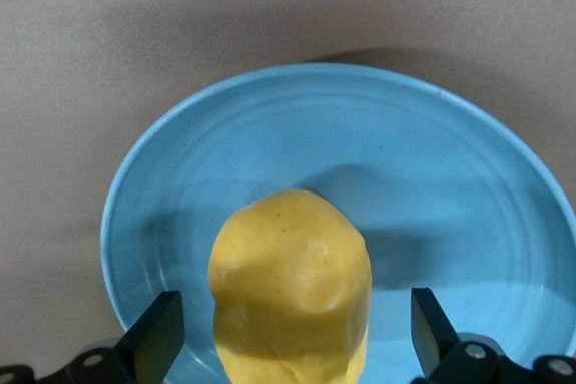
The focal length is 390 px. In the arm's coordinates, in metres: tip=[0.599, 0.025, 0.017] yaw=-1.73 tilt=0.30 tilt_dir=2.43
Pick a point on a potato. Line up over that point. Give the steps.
Potato: at (290, 294)
Spot straight below the gripper: (297, 297)
Gap right in the image ≈ 0.004 m
Gap up in the image ≈ 0.027 m
Image right, in the arm's axes = (cos(yaw), sin(yaw)) = (cos(-1.73), sin(-1.73)) = (-0.159, -0.987)
Image up, in the arm's axes = (-sin(yaw), cos(yaw)) = (0.987, -0.159)
Move = gap right * image right + gap up * image up = 0.004 * (-0.159, -0.987) + 0.027 * (0.987, -0.159) = (0.026, -0.008) m
New position = tip + move = (0.599, 0.025) + (0.026, -0.008) = (0.625, 0.017) m
Length of the move = sqrt(0.026^2 + (-0.008)^2) = 0.027 m
Lined up already (within 0.02 m)? 0.027 >= 0.02, so no
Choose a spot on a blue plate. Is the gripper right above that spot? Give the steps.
Blue plate: at (481, 194)
Spot straight below the gripper: (297, 297)
Gap right in the image ≈ 0.071 m
Gap up in the image ≈ 0.046 m
Image right, in the arm's axes = (cos(yaw), sin(yaw)) = (cos(-1.73), sin(-1.73)) = (-0.159, -0.987)
Image up, in the arm's axes = (-sin(yaw), cos(yaw)) = (0.987, -0.159)
Move = gap right * image right + gap up * image up = 0.071 * (-0.159, -0.987) + 0.046 * (0.987, -0.159) = (0.034, -0.077) m
New position = tip + move = (0.599, 0.025) + (0.034, -0.077) = (0.633, -0.052) m
Length of the move = sqrt(0.034^2 + (-0.077)^2) = 0.084 m
Lined up (within 0.02 m)? 0.084 >= 0.02, so no
